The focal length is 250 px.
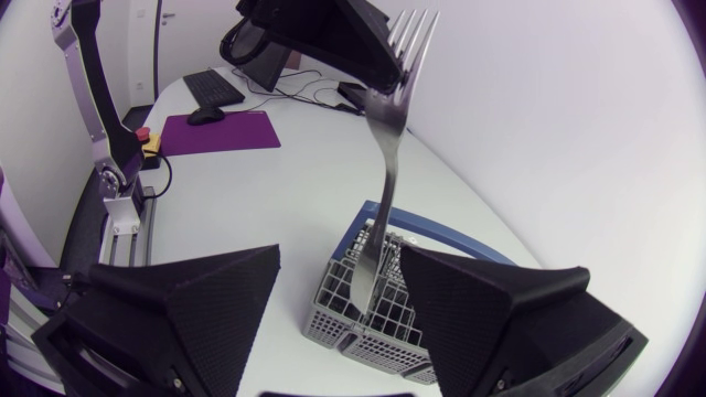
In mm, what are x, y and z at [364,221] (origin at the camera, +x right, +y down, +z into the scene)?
(21, 34, 242)

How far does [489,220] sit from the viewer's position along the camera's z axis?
0.648 metres

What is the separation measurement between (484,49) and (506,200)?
0.497 meters

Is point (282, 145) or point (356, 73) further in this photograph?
point (282, 145)

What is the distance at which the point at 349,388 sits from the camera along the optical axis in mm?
254

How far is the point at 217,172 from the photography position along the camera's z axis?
525mm

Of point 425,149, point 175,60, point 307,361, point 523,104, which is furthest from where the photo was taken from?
point 175,60

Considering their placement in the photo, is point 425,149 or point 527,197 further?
point 425,149

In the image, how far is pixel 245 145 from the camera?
63.6 cm

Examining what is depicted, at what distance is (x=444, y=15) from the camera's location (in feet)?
2.442

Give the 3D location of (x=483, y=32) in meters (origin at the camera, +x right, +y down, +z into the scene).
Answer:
(0.470, -0.512, 0.624)

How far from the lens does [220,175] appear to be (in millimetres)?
520

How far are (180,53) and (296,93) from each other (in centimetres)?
198.1

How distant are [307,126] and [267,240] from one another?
1.607 feet

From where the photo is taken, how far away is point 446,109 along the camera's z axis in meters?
0.836

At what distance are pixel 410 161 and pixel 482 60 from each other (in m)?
0.434

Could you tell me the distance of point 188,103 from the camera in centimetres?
76.2

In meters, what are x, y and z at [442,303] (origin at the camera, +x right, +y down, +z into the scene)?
(0.032, 0.038, 0.070)

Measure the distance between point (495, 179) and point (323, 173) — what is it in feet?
1.766

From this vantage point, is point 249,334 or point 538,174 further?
point 538,174

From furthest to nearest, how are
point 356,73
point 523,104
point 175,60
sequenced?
point 175,60, point 523,104, point 356,73

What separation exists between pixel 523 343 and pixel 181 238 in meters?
0.465

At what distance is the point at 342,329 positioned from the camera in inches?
9.41
